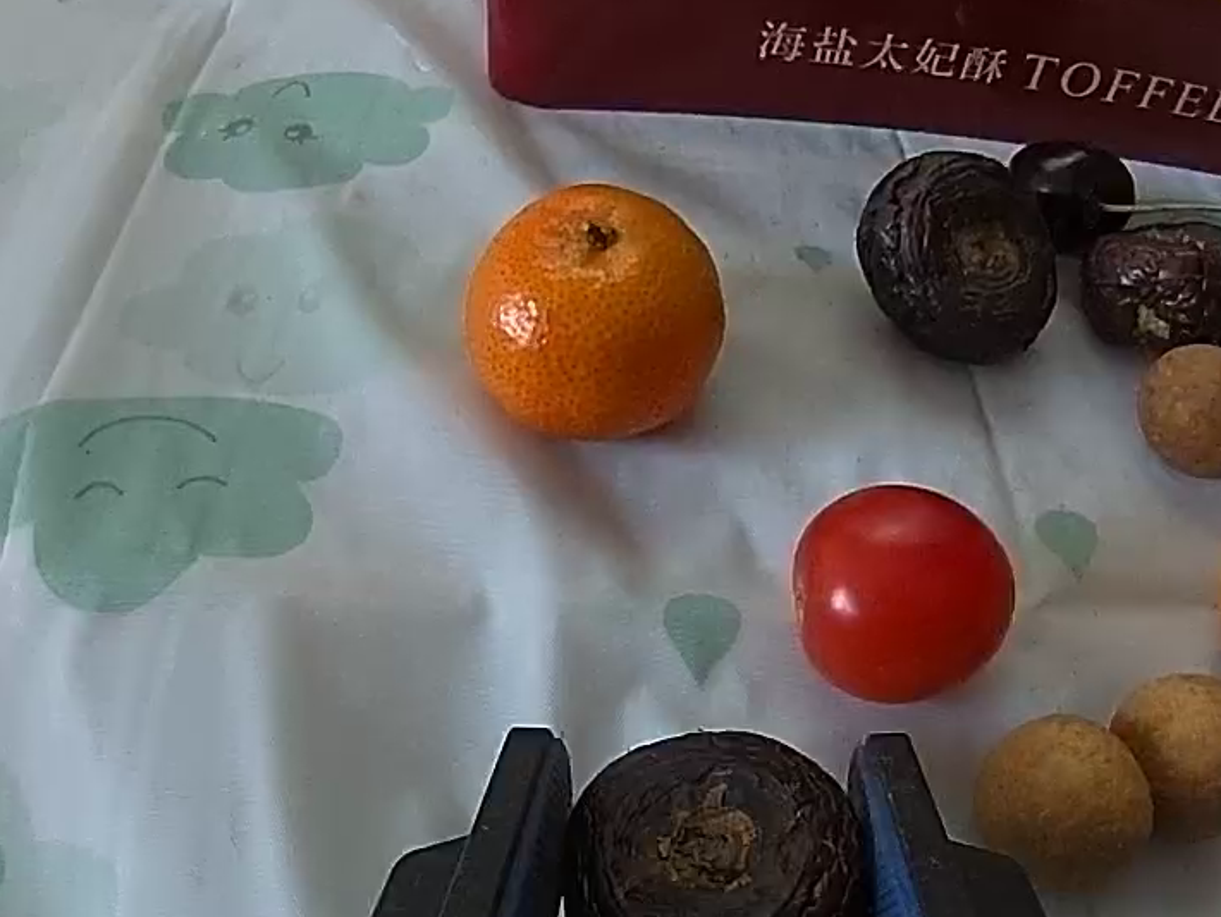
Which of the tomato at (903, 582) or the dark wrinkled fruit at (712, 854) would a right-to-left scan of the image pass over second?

The dark wrinkled fruit.

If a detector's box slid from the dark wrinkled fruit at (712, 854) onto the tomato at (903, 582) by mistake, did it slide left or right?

Right.

